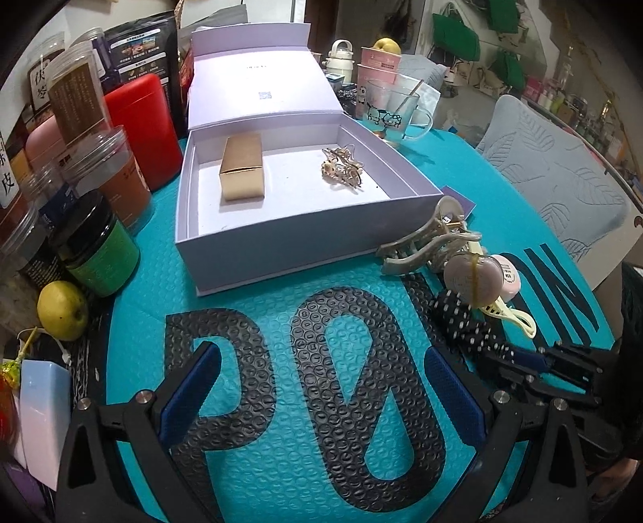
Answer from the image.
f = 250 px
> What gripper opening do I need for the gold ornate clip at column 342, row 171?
1.9 inches
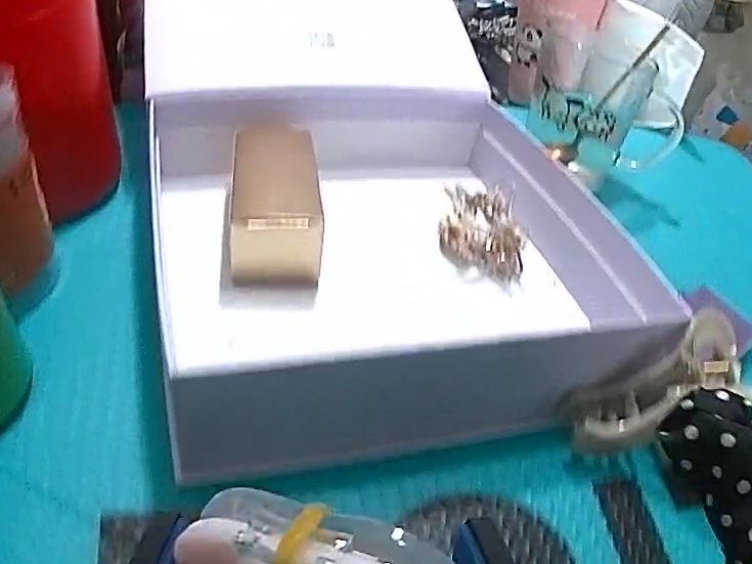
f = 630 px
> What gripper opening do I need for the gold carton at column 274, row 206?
1.7 inches
